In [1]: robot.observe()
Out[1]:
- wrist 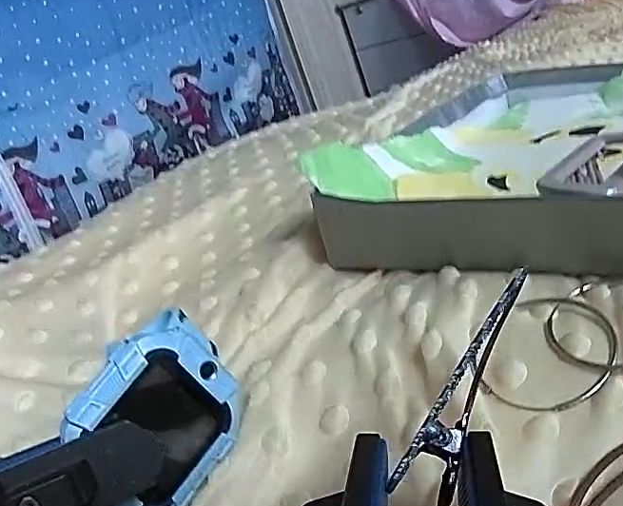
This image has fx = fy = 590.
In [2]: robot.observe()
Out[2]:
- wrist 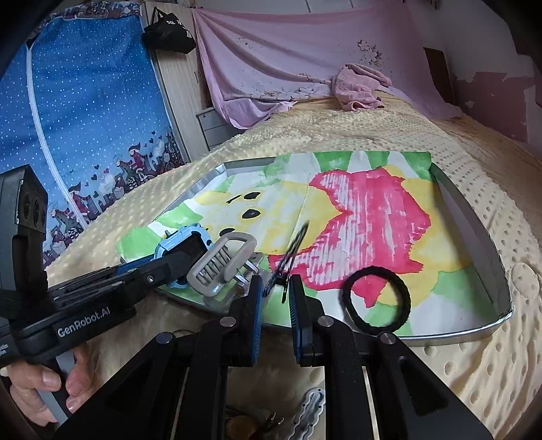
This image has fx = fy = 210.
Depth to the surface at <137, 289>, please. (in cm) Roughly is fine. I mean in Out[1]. around 29 cm
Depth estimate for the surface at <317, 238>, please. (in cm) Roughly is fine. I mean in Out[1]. around 29 cm
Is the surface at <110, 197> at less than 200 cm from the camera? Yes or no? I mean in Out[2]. yes
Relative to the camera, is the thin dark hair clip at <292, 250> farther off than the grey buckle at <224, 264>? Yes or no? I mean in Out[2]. yes
